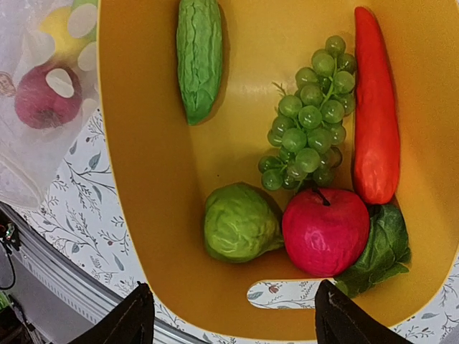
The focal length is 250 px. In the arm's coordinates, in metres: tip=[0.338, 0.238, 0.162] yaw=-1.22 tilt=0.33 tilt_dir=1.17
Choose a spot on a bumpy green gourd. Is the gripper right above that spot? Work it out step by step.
Bumpy green gourd: pixel (199, 44)
Where the gripper would land: (264, 210)
Error right in the picture ≈ -0.052 m
Error up in the picture ≈ 0.134 m
Picture right, in the arm's axes = (cos(yaw), sin(yaw)) = (cos(-1.22), sin(-1.22)) = (0.344, -0.939)
Picture up, in the arm's axes = (-sin(yaw), cos(yaw)) = (0.939, 0.344)
Move = error right * picture right + error up * picture up = -0.052 * (0.344, -0.939) + 0.134 * (0.939, 0.344) = (0.108, 0.095) m
Target = tip + move = (0.338, 0.238) + (0.108, 0.095) = (0.446, 0.333) m
Length of the move = sqrt(0.108^2 + 0.095^2) = 0.144 m
Lined up (within 0.02 m)? 0.144 >= 0.02, so no
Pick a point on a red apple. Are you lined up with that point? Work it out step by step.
Red apple: pixel (325, 221)
Where the gripper would land: (264, 210)
Error right in the picture ≈ 0.047 m
Error up in the picture ≈ 0.000 m
Picture right, in the arm's axes = (cos(yaw), sin(yaw)) = (cos(-1.22), sin(-1.22)) = (0.344, -0.939)
Picture up, in the arm's axes = (-sin(yaw), cos(yaw)) = (0.939, 0.344)
Move = error right * picture right + error up * picture up = 0.047 * (0.344, -0.939) + 0.000 * (0.939, 0.344) = (0.016, -0.044) m
Target = tip + move = (0.338, 0.238) + (0.016, -0.044) = (0.354, 0.194) m
Length of the move = sqrt(0.016^2 + (-0.044)^2) = 0.047 m
Lined up (within 0.02 m)? 0.047 >= 0.02, so no
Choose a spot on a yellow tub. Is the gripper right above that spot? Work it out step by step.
Yellow tub: pixel (169, 163)
Where the gripper would land: (264, 210)
Error right in the picture ≈ -0.075 m
Error up in the picture ≈ 0.038 m
Picture right, in the arm's axes = (cos(yaw), sin(yaw)) = (cos(-1.22), sin(-1.22)) = (0.344, -0.939)
Picture up, in the arm's axes = (-sin(yaw), cos(yaw)) = (0.939, 0.344)
Move = error right * picture right + error up * picture up = -0.075 * (0.344, -0.939) + 0.038 * (0.939, 0.344) = (0.010, 0.083) m
Target = tip + move = (0.338, 0.238) + (0.010, 0.083) = (0.348, 0.321) m
Length of the move = sqrt(0.010^2 + 0.083^2) = 0.084 m
Lined up (within 0.02 m)? 0.084 >= 0.02, so no
